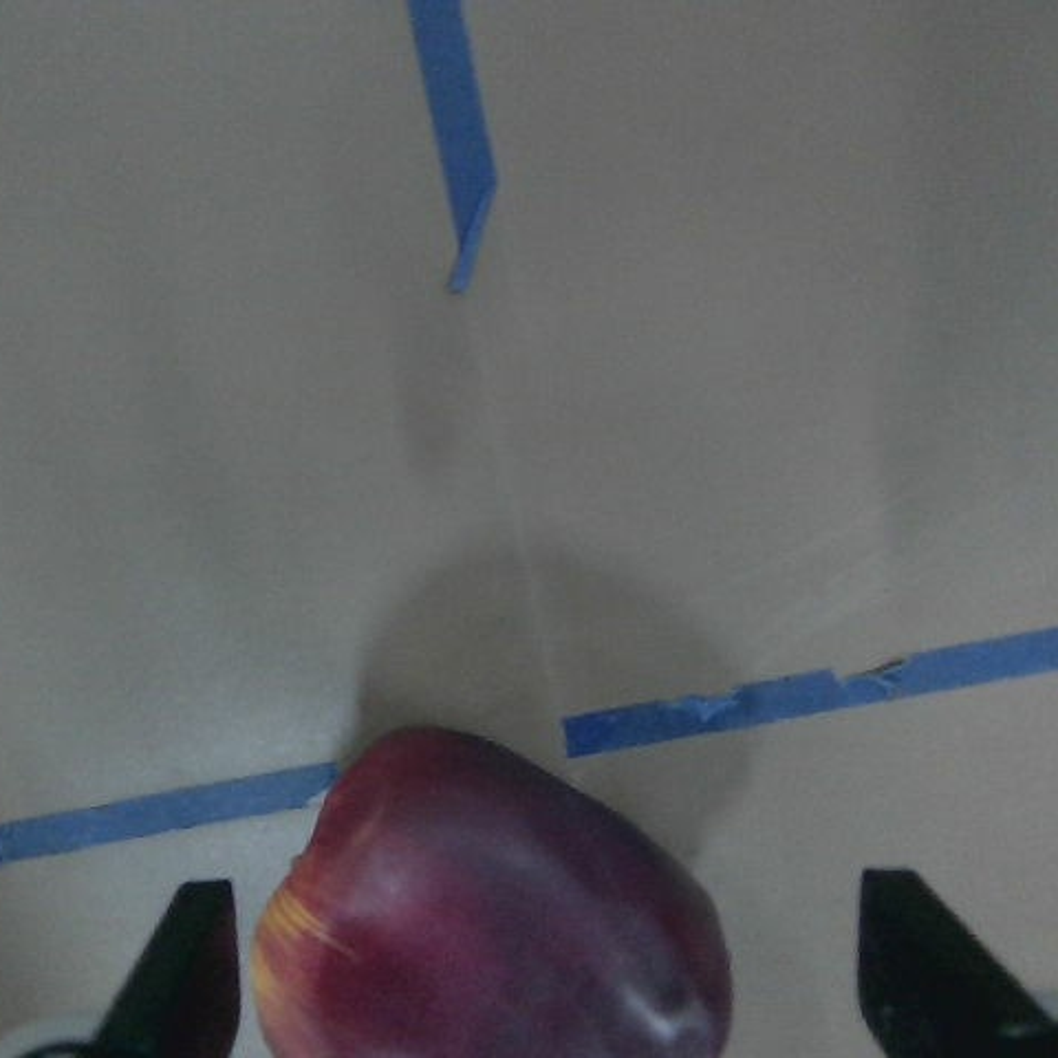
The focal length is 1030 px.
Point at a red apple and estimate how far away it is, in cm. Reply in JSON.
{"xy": [468, 909], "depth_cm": 18.3}
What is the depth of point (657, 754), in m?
0.224
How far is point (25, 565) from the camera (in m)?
0.219
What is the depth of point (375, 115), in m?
0.193
